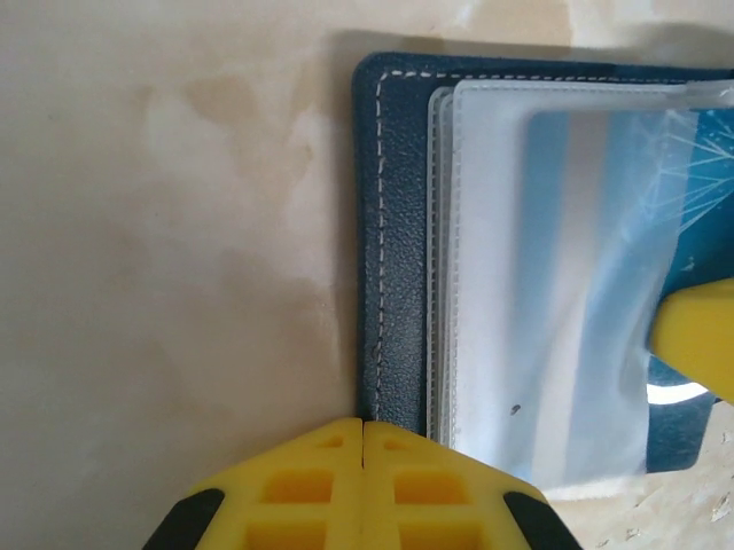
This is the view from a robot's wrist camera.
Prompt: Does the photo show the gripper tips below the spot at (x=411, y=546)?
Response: No

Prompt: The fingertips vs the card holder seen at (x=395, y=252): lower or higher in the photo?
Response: Lower

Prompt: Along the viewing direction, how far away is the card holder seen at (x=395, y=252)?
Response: Approx. 8.2 centimetres

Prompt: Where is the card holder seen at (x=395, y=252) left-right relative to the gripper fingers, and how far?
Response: Right 0.6 centimetres

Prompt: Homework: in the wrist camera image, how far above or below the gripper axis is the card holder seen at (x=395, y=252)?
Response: Up 4.0 centimetres

